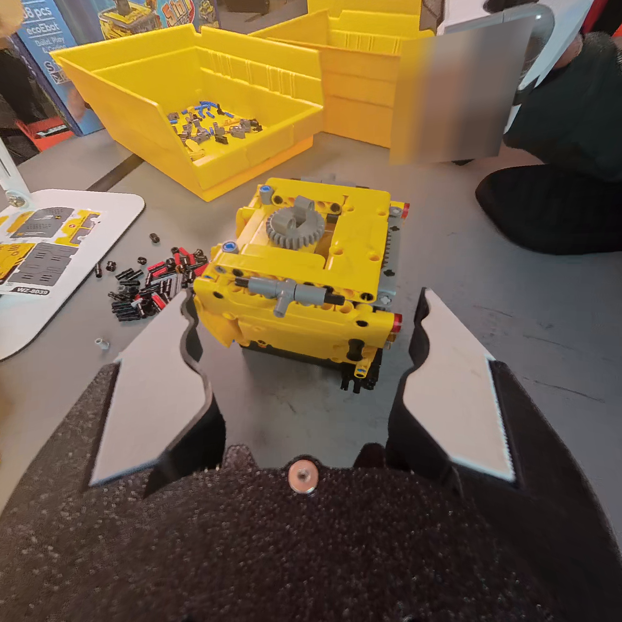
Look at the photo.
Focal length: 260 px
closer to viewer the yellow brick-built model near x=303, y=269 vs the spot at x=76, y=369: The yellow brick-built model near x=303, y=269
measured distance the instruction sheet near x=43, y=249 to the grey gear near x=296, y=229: 289 millimeters
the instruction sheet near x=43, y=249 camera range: 259 millimeters
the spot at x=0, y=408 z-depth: 184 millimeters
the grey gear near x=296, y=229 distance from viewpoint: 130 millimeters
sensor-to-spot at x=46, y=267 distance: 249 millimeters
